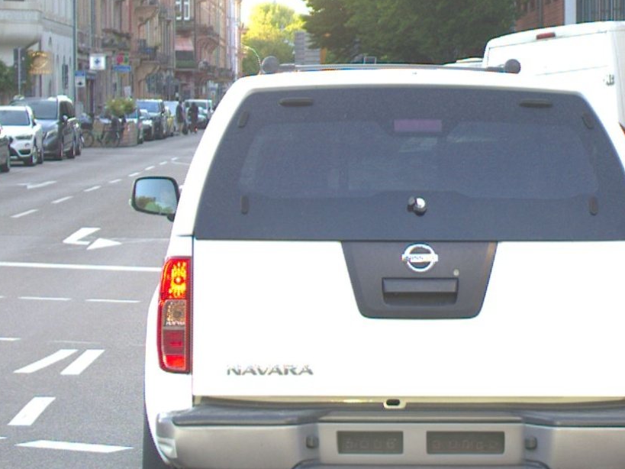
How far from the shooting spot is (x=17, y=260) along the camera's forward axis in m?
27.8

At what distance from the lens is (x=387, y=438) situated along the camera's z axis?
8.31 m

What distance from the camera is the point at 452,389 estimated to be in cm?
830

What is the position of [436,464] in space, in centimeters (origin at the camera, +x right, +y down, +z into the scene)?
(40, 73, 839)

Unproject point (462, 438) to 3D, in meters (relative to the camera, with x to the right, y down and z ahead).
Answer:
(0.47, 0.64, 8.30)

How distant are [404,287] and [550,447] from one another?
681mm

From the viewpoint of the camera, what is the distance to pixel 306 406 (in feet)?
27.2

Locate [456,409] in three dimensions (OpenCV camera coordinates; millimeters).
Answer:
(457, 548, 8307)

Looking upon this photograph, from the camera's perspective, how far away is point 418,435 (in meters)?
8.38

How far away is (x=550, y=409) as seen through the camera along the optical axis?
8.33 metres

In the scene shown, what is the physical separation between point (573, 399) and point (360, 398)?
68 centimetres

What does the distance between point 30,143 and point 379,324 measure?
5676 cm

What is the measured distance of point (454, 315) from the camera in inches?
328

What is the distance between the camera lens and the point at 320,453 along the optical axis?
27.1ft

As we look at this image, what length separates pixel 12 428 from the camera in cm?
1371

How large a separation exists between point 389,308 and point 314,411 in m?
0.41
